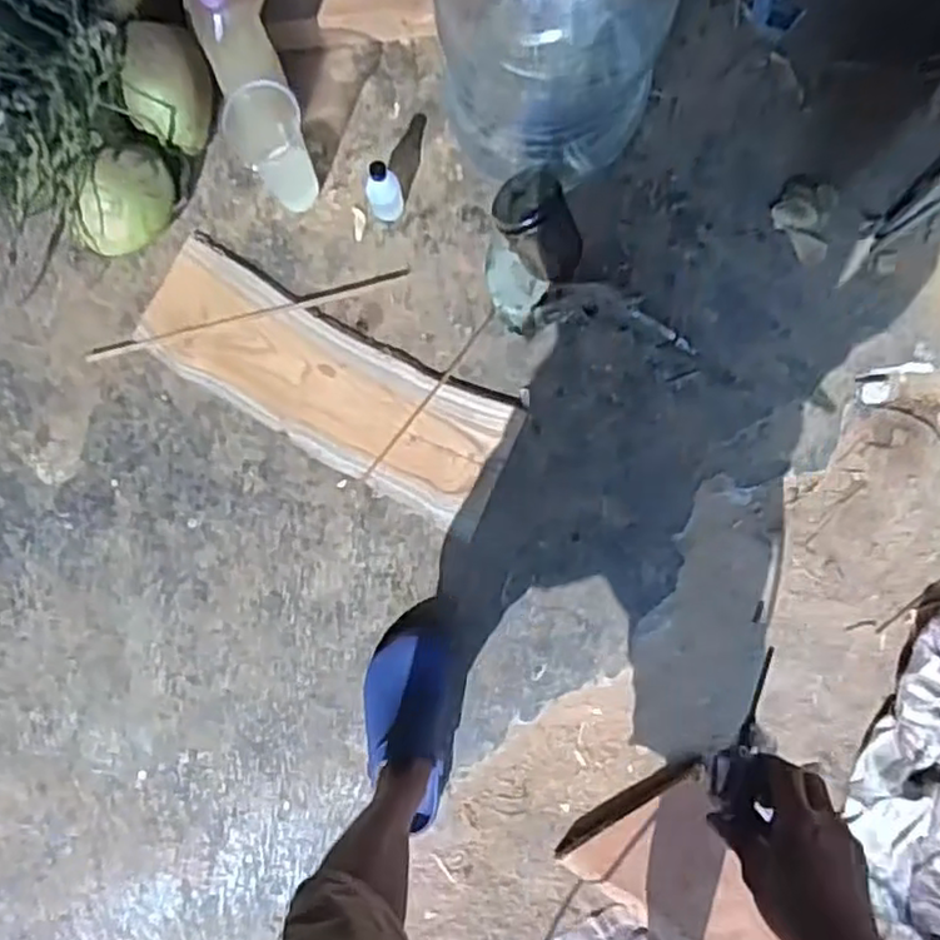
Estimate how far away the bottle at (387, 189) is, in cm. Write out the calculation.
Edges: (376, 159), (390, 225)
True size ≈ 8.4 cm
Size in pixels = √((390 − 376)² + (225 − 159)²) = 67 px
Focal length ≈ 800 px
Distance from the camera = focal length × true size ÷ size in pixels = 800 × 8.4 ÷ 67 = 100.3 cm
